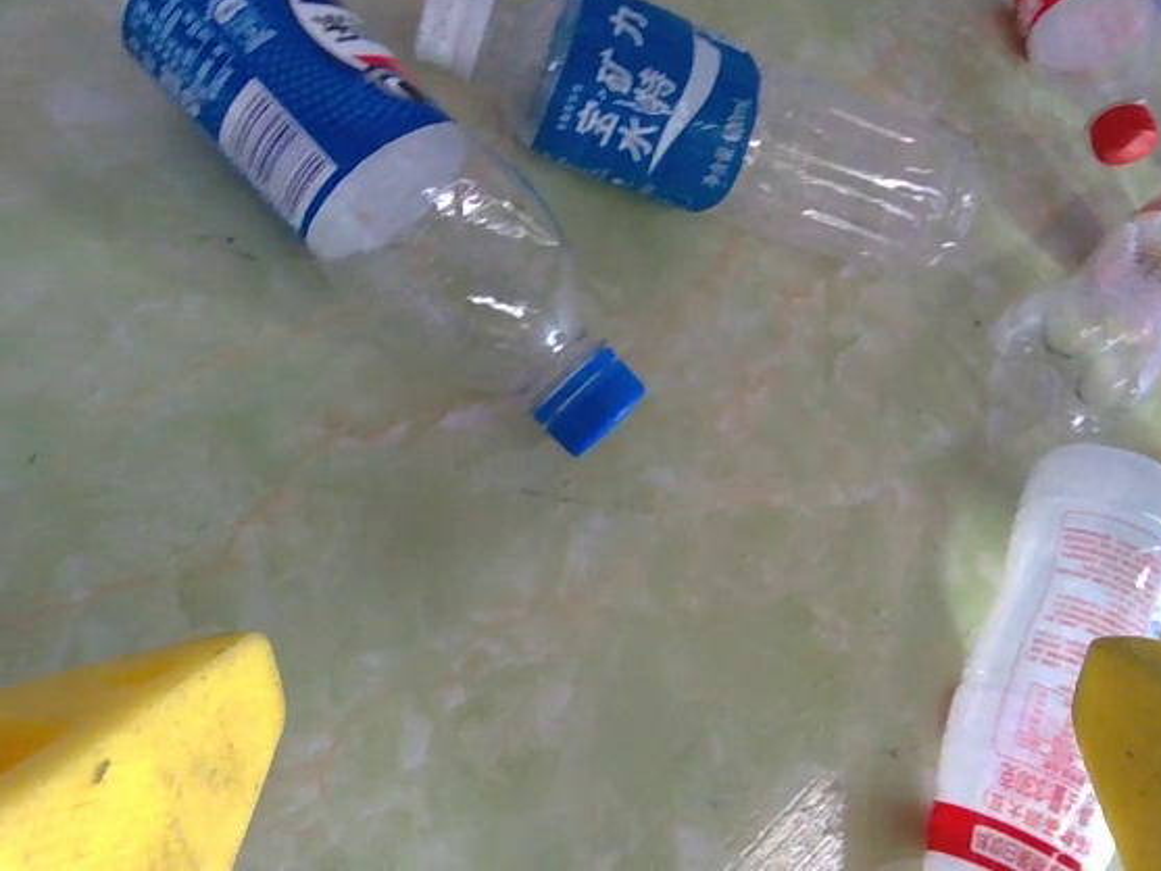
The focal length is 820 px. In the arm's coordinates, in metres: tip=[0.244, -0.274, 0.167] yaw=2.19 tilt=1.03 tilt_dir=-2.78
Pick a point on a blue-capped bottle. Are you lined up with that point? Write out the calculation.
Blue-capped bottle: pixel (438, 240)
Going straight down, the gripper lands at: (456, 712)
Gap right in the image: about -0.028 m
Gap up in the image: about 0.114 m
Image right, in the arm's axes = (cos(yaw), sin(yaw)) = (cos(2.19), sin(2.19)) = (-0.580, 0.814)
Image up, in the arm's axes = (-sin(yaw), cos(yaw)) = (-0.814, -0.580)
Move = gap right * image right + gap up * image up = -0.028 * (-0.580, 0.814) + 0.114 * (-0.814, -0.580) = (-0.077, -0.089) m
Target = tip + move = (0.244, -0.274) + (-0.077, -0.089) = (0.167, -0.363) m
Length of the move = sqrt((-0.077)^2 + (-0.089)^2) = 0.118 m
Lined up (within 0.02 m)? 0.118 >= 0.02, so no
